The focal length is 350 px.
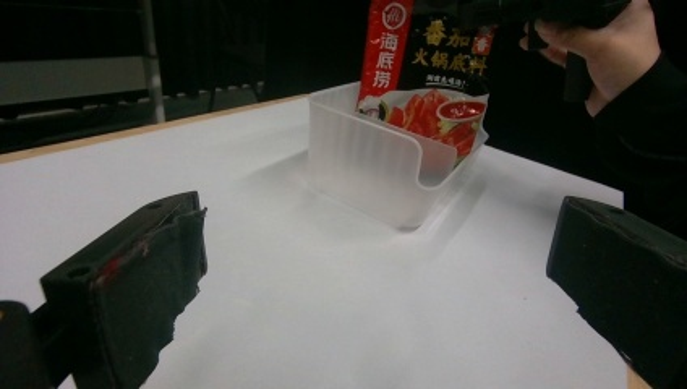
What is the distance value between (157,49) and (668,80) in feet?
8.004

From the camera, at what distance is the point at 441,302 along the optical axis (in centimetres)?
25.9

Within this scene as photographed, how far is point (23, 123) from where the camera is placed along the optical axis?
169.1 cm

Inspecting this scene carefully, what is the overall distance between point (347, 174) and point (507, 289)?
0.168 metres

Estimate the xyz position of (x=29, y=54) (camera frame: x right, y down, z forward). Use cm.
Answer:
(-135.7, -60.8, 151.2)

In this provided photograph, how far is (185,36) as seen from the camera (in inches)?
87.07

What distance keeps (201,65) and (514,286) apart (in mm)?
2556

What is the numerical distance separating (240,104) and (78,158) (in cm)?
218.2

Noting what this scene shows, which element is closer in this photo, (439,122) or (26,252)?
(26,252)

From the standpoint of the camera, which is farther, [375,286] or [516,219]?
[516,219]

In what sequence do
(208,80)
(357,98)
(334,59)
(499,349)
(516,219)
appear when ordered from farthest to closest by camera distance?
1. (208,80)
2. (334,59)
3. (357,98)
4. (516,219)
5. (499,349)

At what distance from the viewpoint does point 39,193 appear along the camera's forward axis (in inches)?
11.63

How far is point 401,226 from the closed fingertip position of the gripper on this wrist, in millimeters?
220

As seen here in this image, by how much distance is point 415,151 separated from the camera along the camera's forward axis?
281 millimetres

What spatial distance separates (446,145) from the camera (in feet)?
1.179

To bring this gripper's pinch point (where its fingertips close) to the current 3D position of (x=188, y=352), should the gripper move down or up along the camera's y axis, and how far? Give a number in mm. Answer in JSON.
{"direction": "down", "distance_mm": 82}

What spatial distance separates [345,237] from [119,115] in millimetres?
2117

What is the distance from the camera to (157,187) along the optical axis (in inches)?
13.00

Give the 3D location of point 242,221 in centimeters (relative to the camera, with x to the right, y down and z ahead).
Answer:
(-8.8, 2.3, 30.6)

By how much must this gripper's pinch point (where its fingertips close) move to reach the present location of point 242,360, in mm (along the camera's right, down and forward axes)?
(-67, 86, 84)

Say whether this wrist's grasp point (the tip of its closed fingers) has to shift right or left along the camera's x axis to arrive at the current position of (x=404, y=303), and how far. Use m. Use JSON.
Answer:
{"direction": "right", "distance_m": 0.034}

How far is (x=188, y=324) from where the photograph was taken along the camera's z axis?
21.2 centimetres

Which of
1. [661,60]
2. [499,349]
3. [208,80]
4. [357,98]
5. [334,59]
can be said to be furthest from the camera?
[208,80]

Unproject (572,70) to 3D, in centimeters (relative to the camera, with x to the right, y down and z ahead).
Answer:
(22.4, -12.2, 34.2)

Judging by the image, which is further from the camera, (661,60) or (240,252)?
(661,60)

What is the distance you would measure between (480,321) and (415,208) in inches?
4.14

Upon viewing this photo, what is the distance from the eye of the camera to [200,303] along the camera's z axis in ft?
0.743
